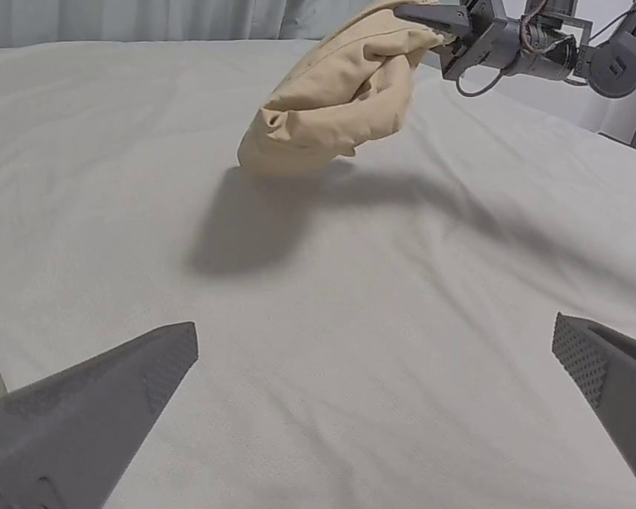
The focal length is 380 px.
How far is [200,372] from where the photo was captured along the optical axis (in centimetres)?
27.9

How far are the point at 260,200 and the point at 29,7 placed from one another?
3.049ft

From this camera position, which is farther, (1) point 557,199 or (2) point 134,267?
(1) point 557,199

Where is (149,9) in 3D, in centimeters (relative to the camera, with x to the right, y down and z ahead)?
(-52.7, -68.4, 94.0)

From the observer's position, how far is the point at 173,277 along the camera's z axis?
33.7cm

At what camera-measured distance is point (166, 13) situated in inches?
38.21

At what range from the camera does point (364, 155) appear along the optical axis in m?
0.571

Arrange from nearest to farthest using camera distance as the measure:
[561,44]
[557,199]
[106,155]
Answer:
[561,44], [106,155], [557,199]

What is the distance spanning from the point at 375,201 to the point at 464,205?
0.415 feet

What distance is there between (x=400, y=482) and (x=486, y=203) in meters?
0.387

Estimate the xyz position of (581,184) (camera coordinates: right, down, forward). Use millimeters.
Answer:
(479, -103, 598)

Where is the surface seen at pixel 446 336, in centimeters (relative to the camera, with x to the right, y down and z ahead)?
(11.0, 7.6, 33.4)

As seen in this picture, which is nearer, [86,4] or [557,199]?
[557,199]

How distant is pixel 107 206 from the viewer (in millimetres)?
387

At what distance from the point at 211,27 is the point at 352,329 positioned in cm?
118.5

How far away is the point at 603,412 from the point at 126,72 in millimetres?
907

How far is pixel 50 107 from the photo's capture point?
536 millimetres

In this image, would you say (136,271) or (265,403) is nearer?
(265,403)

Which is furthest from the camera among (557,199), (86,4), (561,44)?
(86,4)

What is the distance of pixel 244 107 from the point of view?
0.657 metres

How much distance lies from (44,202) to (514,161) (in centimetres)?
71.2

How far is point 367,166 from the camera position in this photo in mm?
548

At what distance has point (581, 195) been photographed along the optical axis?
1.853 ft
